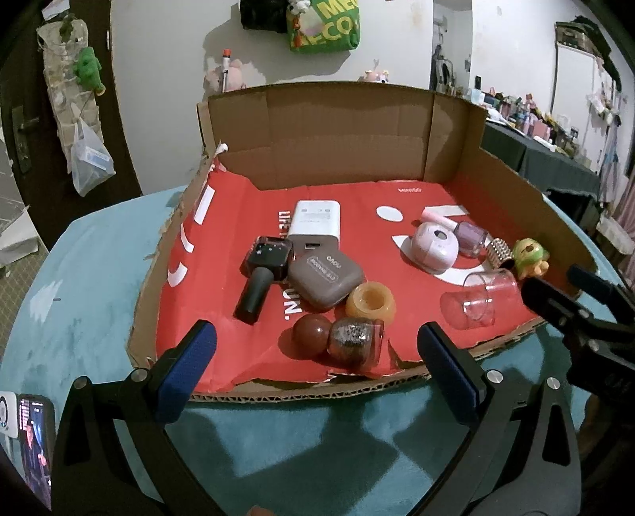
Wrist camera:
Can you measure the brown case at 326,280 to the brown ball at 312,335 (cm)? Round it.
Approx. 5 cm

Note to self: check how much farther the brown case at 326,280 is from the camera than the brown ball at 312,335. Answer in cm. Round it.
Approx. 4 cm

Given the cardboard tray at 341,119 and the black nail-polish bottle at 264,274, return the one closer to the camera.
The black nail-polish bottle

Can you measure the black nail-polish bottle at 264,274 to the white power bank at 316,224 (cm)? Round it.
Approx. 6 cm

What distance separates the white power bank at 316,224 from the camera (cm)? Round it.
Approx. 21 cm

How much farther from the viewer is the surface at 381,87 than the glitter jar at 355,341 (cm)? Round it.
Approx. 10 cm

What's the depth to the surface at 387,166 (cm)? Round it.
Approx. 31 cm

What distance is the surface at 473,180 from the camera at (cm)? Round it.
Approx. 29 cm

